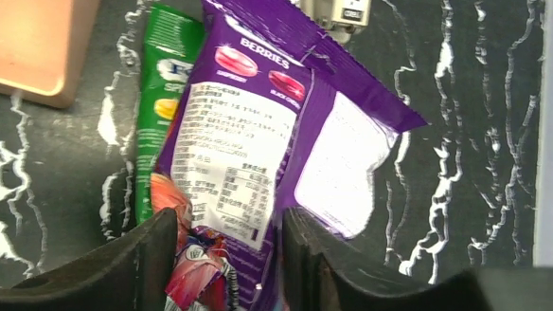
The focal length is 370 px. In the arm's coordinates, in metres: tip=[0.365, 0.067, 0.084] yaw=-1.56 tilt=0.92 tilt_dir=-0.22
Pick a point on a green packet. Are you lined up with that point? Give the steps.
Green packet: at (175, 35)
Where the gripper would land if lowered vertically: (230, 214)
Gap right in the image ~ -0.016 m
Gap up in the image ~ 0.088 m
Image right, in the arm's axes = (cos(yaw), sin(yaw)) = (cos(-1.56), sin(-1.56)) = (0.011, -1.000)
Image up, in the arm's axes = (-sin(yaw), cos(yaw)) = (1.000, 0.011)
Move = gap right * image right + gap up * image up = -0.016 * (0.011, -1.000) + 0.088 * (1.000, 0.011) = (0.088, 0.017) m
Goal = tip + move = (0.365, 0.067) + (0.088, 0.017) = (0.453, 0.084) m
Distance to move = sqrt(0.088**2 + 0.017**2) = 0.090 m
Lined up (within 0.02 m)? 0.090 >= 0.02, so no
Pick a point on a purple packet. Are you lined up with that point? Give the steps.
Purple packet: at (263, 60)
Where the gripper would land if lowered vertically: (230, 214)
Gap right in the image ~ 0.018 m
Gap up in the image ~ 0.066 m
Image right, in the arm's axes = (cos(yaw), sin(yaw)) = (cos(-1.56), sin(-1.56)) = (0.011, -1.000)
Image up, in the arm's axes = (-sin(yaw), cos(yaw)) = (1.000, 0.011)
Move = gap right * image right + gap up * image up = 0.018 * (0.011, -1.000) + 0.066 * (1.000, 0.011) = (0.066, -0.017) m
Goal = tip + move = (0.365, 0.067) + (0.066, -0.017) = (0.431, 0.050) m
Distance to move = sqrt(0.066**2 + (-0.017)**2) = 0.068 m
Lined up (within 0.02 m)? 0.068 >= 0.02, so no
